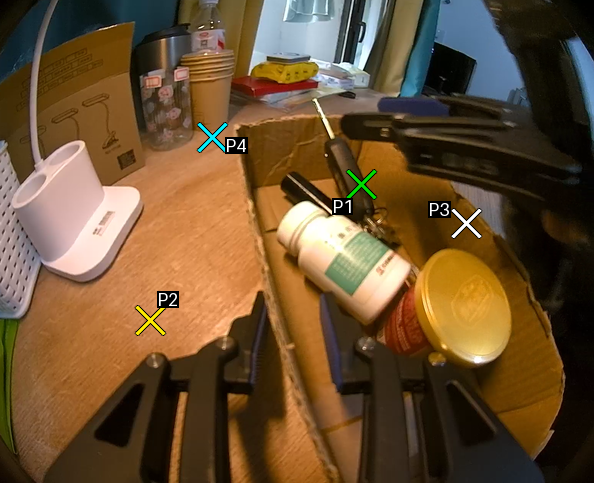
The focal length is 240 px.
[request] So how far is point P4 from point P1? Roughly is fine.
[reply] 226 mm
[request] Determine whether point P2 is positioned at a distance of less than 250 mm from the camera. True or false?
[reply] true
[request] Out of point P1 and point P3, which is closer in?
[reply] point P3
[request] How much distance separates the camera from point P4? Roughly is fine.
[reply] 279 mm
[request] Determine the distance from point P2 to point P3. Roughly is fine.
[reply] 204 mm
